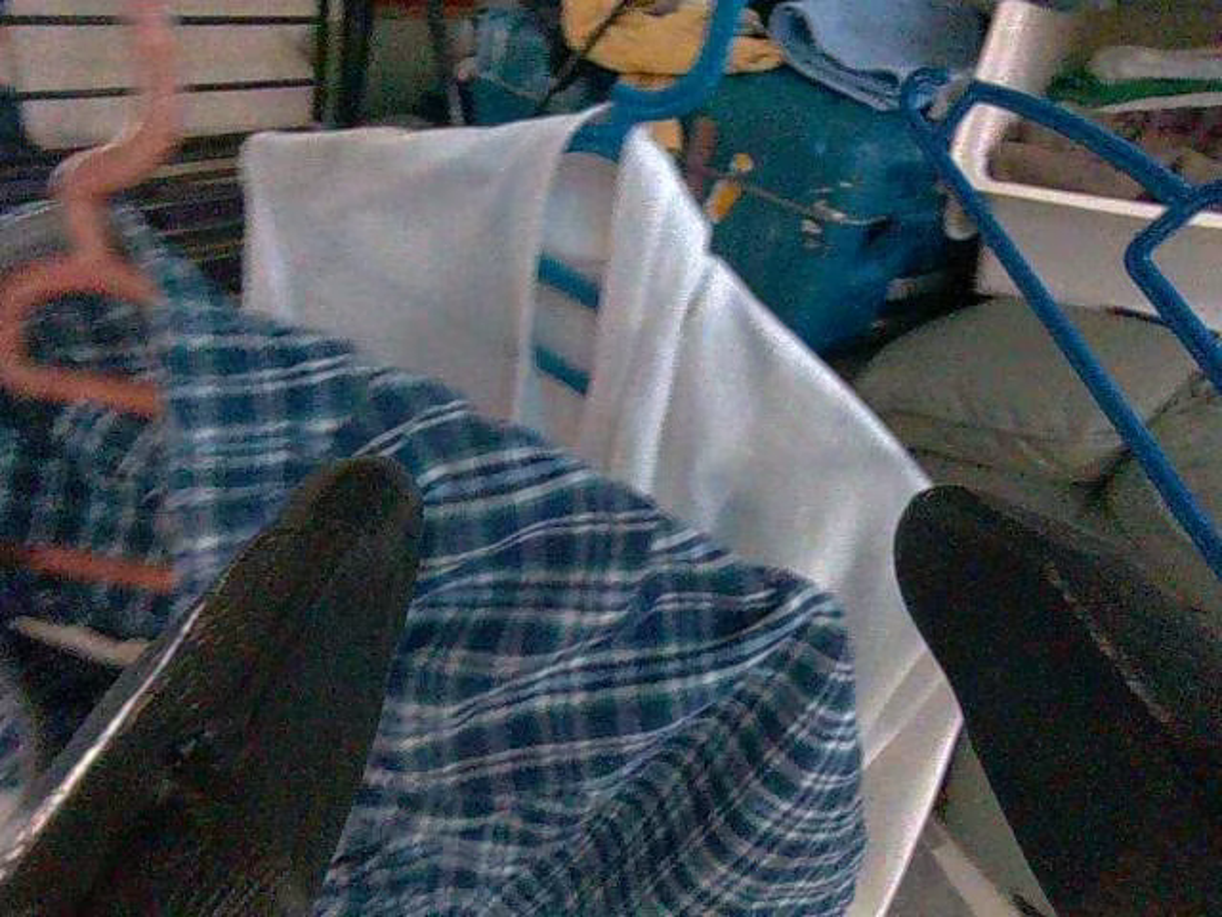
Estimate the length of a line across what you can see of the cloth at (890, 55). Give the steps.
Physical size ≈ 18.4 cm
Edge pixels: (785, 55), (976, 55)
Size in the image = 976 - 785 = 191 px
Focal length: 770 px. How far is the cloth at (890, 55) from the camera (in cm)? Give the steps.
Depth = focal length · physical size / size in the image = 770 · 18.4 / 191 = 74.2 cm
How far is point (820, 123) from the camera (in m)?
0.674
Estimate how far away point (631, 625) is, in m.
0.211
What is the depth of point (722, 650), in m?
0.212
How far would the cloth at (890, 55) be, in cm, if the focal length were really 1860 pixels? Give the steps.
Depth = focal length · physical size / size in the image = 1860 · 18.4 / 191 = 179.2 cm
